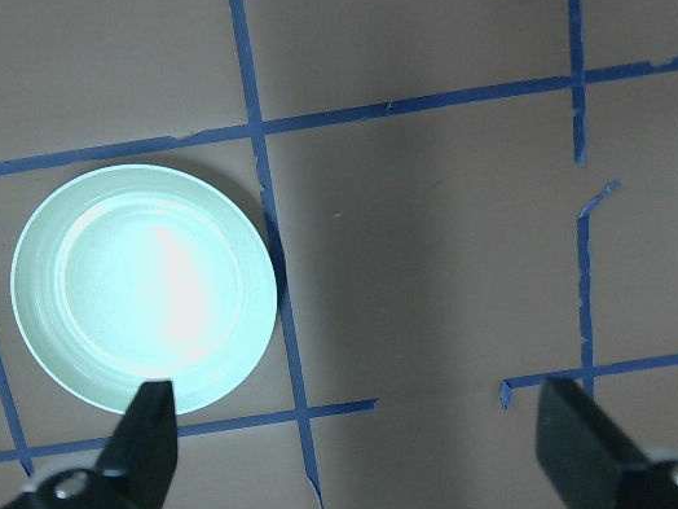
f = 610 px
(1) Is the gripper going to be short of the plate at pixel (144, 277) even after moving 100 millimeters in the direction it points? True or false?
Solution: true
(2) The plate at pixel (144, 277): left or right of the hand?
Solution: left
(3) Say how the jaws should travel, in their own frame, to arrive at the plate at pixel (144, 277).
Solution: left 148 millimeters, down 48 millimeters, forward 302 millimeters
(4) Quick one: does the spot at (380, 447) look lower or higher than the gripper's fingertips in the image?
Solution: lower
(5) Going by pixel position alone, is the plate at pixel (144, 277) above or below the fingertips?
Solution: above
